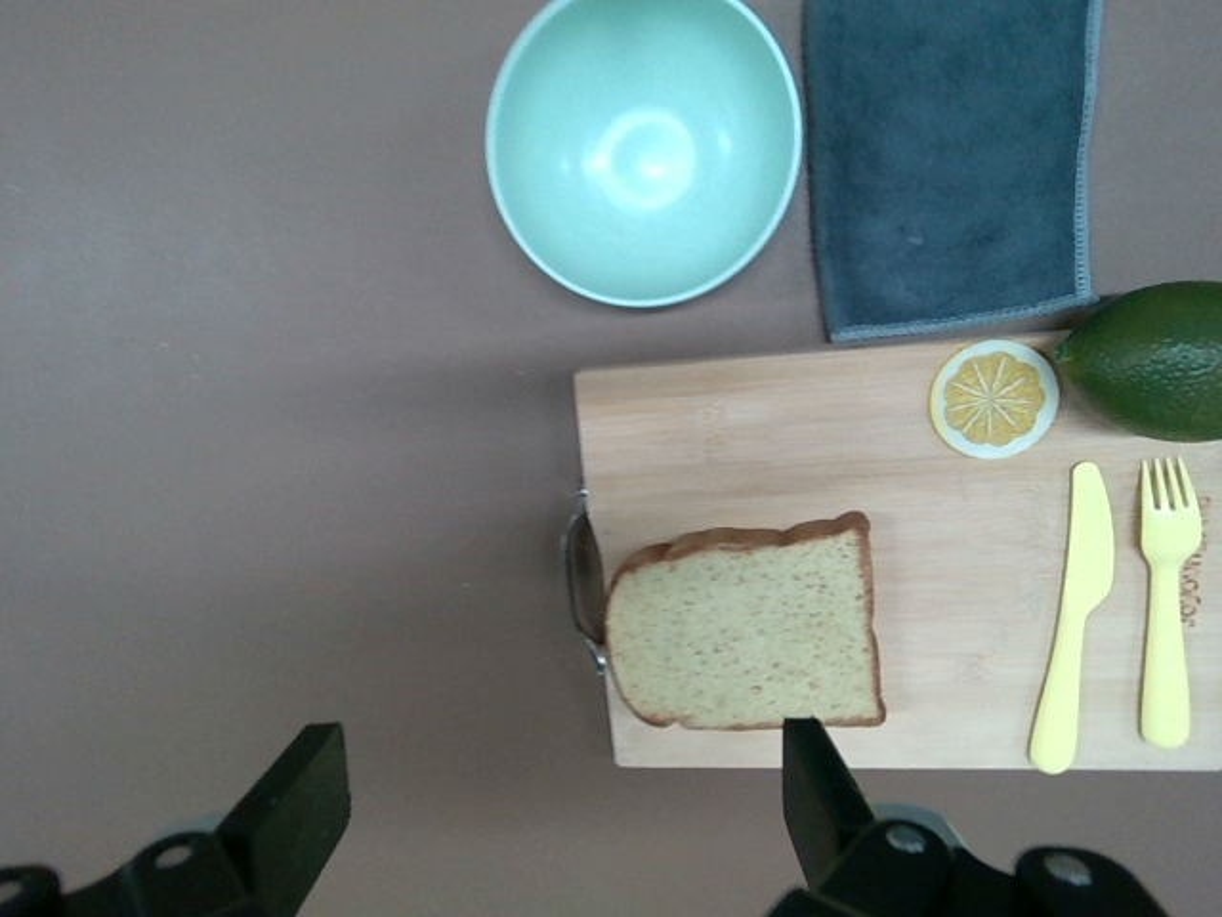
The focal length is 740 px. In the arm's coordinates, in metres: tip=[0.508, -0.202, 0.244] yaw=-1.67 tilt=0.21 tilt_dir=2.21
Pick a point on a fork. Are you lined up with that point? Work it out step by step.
Fork: at (1169, 501)
Spot straight below the gripper: (658, 462)
Offset right in the picture ≈ 0.248 m
Offset up in the picture ≈ -0.011 m
Picture right, in the arm's axes = (cos(yaw), sin(yaw)) = (cos(-1.67), sin(-1.67)) = (-0.099, -0.995)
Picture up, in the arm's axes = (-sin(yaw), cos(yaw)) = (0.995, -0.099)
Move = offset right × picture right + offset up × picture up = 0.248 × (-0.099, -0.995) + (-0.011) × (0.995, -0.099) = (-0.035, -0.246) m
New position = tip + move = (0.508, -0.202) + (-0.035, -0.246) = (0.473, -0.448) m
Length of the move = √((-0.035)² + (-0.246)²) = 0.248 m
Lined up (within 0.02 m)? 0.248 ≥ 0.02, so no
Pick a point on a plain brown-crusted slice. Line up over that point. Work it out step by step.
Plain brown-crusted slice: at (739, 629)
Spot straight below the gripper: (658, 462)
Offset right in the picture ≈ 0.045 m
Offset up in the picture ≈ -0.086 m
Picture right, in the arm's axes = (cos(yaw), sin(yaw)) = (cos(-1.67), sin(-1.67)) = (-0.099, -0.995)
Picture up, in the arm's axes = (-sin(yaw), cos(yaw)) = (0.995, -0.099)
Move = offset right × picture right + offset up × picture up = 0.045 × (-0.099, -0.995) + (-0.086) × (0.995, -0.099) = (-0.090, -0.036) m
New position = tip + move = (0.508, -0.202) + (-0.090, -0.036) = (0.418, -0.238) m
Length of the move = √((-0.090)² + (-0.036)²) = 0.097 m
Already lined up (within 0.02 m)? 0.097 ≥ 0.02, so no
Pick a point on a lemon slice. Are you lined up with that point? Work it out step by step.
Lemon slice: at (995, 396)
Spot straight below the gripper: (658, 462)
Offset right in the picture ≈ 0.163 m
Offset up in the picture ≈ 0.038 m
Picture right, in the arm's axes = (cos(yaw), sin(yaw)) = (cos(-1.67), sin(-1.67)) = (-0.099, -0.995)
Picture up, in the arm's axes = (-sin(yaw), cos(yaw)) = (0.995, -0.099)
Move = offset right × picture right + offset up × picture up = 0.163 × (-0.099, -0.995) + 0.038 × (0.995, -0.099) = (0.022, -0.166) m
New position = tip + move = (0.508, -0.202) + (0.022, -0.166) = (0.530, -0.368) m
Length of the move = √(0.022² + (-0.166)²) = 0.167 m
Lined up (within 0.02 m)? 0.167 ≥ 0.02, so no
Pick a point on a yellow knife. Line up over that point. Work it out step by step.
Yellow knife: at (1093, 539)
Spot straight below the gripper: (658, 462)
Offset right in the picture ≈ 0.218 m
Offset up in the picture ≈ -0.034 m
Picture right, in the arm's axes = (cos(yaw), sin(yaw)) = (cos(-1.67), sin(-1.67)) = (-0.099, -0.995)
Picture up, in the arm's axes = (-sin(yaw), cos(yaw)) = (0.995, -0.099)
Move = offset right × picture right + offset up × picture up = 0.218 × (-0.099, -0.995) + (-0.034) × (0.995, -0.099) = (-0.055, -0.214) m
New position = tip + move = (0.508, -0.202) + (-0.055, -0.214) = (0.453, -0.416) m
Length of the move = √((-0.055)² + (-0.214)²) = 0.221 m
Already lined up (within 0.02 m)? 0.221 ≥ 0.02, so no
